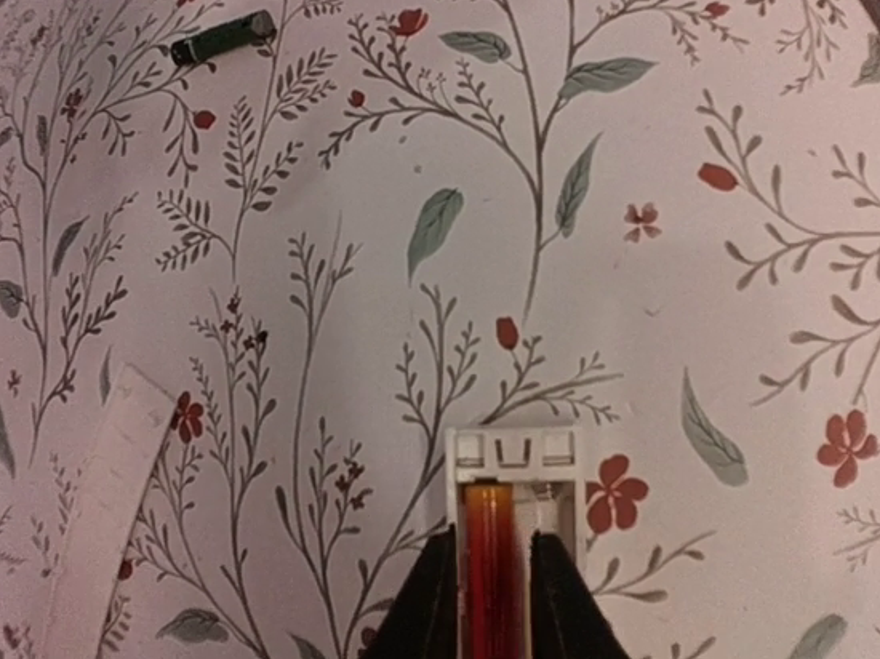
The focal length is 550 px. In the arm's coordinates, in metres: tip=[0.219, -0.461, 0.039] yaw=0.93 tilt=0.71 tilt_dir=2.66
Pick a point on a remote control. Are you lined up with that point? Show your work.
Remote control: pixel (512, 455)
Going straight down, the gripper lands at: (511, 523)
Error right in the picture ~ 0.003 m
Error up in the picture ~ 0.019 m
Picture right, in the arm's axes = (cos(yaw), sin(yaw)) = (cos(0.93), sin(0.93)) = (0.598, 0.802)
Picture up, in the arm's axes = (-sin(yaw), cos(yaw)) = (-0.802, 0.598)
Move = error right * picture right + error up * picture up = 0.003 * (0.598, 0.802) + 0.019 * (-0.802, 0.598) = (-0.013, 0.014) m
Target = tip + move = (0.219, -0.461) + (-0.013, 0.014) = (0.206, -0.447) m
Distance to move = sqrt((-0.013)**2 + 0.014**2) = 0.019 m
Lined up (within 0.02 m)? 0.019 < 0.02, so yes
